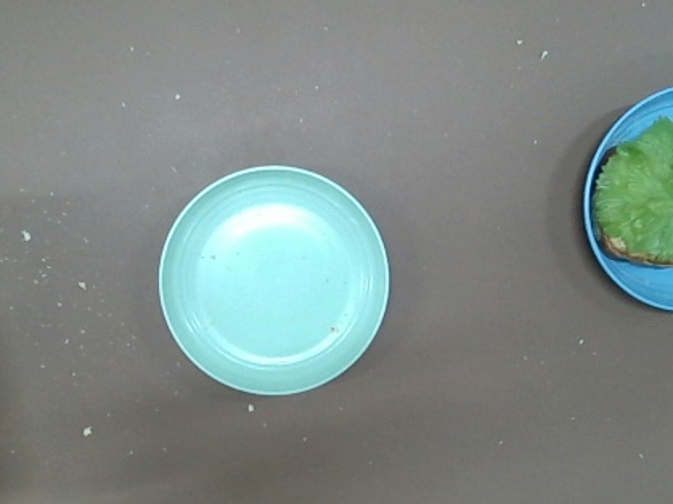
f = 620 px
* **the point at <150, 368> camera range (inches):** 21.5
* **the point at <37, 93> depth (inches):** 20.8
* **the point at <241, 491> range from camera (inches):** 22.0
